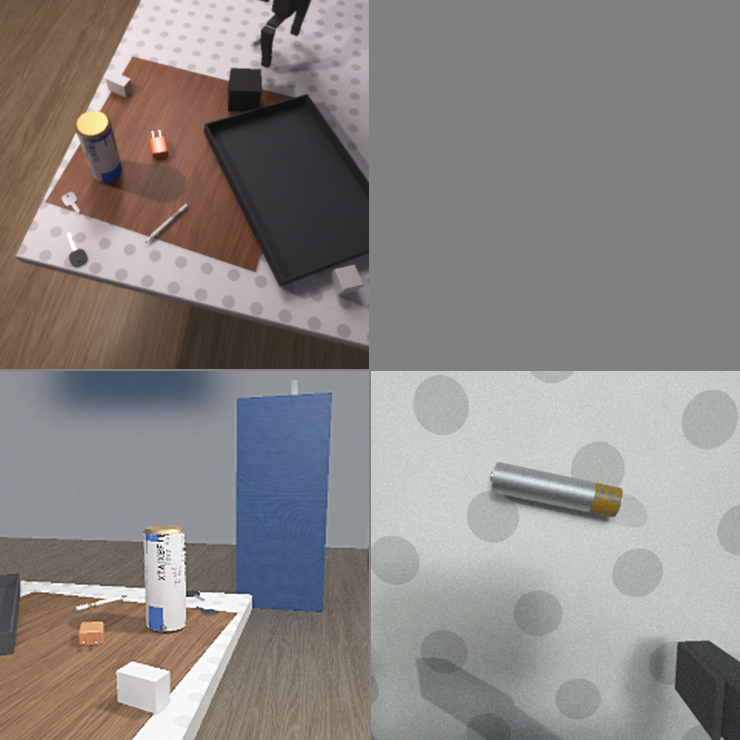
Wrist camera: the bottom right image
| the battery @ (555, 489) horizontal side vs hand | right |
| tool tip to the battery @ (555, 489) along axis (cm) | 1.0 |
